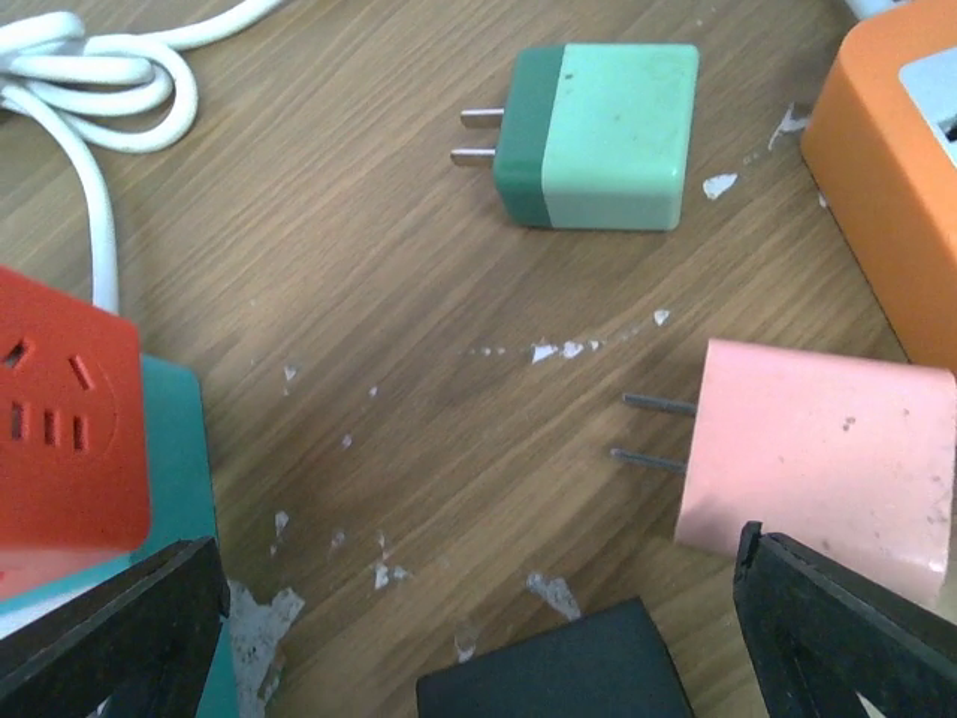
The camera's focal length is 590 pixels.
Q: In standard image coordinates, where y grows downward, which of the teal block near (x=172, y=434) or the green plug near (x=598, y=135) has the smaller y value?
A: the green plug
Q: A curtain drawn sideways across the camera's view hides the teal block near (x=172, y=434) sooner than the green plug near (x=598, y=135). Was it drawn from the right or left?
A: left
Q: From the camera's view, which side of the green plug near (x=598, y=135) should you push, left or right, to slide it away from the teal block near (x=172, y=434)?
A: left
